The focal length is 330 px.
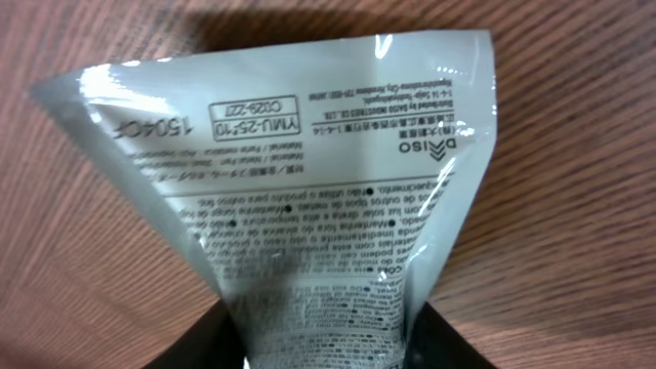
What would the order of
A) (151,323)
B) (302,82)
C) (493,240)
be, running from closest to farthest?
(302,82)
(493,240)
(151,323)

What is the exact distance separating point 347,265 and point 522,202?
0.136ft

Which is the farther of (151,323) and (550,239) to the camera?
(151,323)

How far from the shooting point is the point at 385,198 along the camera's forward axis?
64 mm

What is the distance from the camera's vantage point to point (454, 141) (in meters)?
0.061

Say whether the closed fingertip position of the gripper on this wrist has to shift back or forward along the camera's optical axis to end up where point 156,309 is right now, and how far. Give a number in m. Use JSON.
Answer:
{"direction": "forward", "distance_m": 0.038}

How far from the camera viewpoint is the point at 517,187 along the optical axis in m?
0.072

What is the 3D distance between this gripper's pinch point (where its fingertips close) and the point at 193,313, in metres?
0.063

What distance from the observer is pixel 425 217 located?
0.065 meters

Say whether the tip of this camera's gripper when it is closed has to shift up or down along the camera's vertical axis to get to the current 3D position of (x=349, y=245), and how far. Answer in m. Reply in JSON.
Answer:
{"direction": "up", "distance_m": 0.022}

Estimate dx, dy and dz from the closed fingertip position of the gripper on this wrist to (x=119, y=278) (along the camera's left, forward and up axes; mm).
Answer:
(79, 32, -2)

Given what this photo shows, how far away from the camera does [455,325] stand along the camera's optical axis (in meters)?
0.099

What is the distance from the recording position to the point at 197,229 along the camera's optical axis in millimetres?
69

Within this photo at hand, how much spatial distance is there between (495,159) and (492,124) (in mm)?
12

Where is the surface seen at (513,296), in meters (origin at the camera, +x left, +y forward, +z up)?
(-0.050, 0.088, -0.030)

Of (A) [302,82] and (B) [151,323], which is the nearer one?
(A) [302,82]

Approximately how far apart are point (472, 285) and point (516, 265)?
0.041ft

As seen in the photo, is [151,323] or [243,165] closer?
[243,165]

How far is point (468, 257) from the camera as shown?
0.277 feet

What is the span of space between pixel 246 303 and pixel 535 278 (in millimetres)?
72

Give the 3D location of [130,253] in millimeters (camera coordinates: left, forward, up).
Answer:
(69, 117, -25)

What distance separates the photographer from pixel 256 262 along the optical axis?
0.071 metres

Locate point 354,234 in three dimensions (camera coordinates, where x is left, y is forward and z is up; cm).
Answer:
(-0.6, 6.7, -1.0)

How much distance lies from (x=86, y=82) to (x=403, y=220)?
0.216 feet

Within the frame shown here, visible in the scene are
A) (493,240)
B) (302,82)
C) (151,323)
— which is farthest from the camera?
(151,323)

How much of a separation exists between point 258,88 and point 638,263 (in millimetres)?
92

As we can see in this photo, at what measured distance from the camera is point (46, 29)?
77 mm
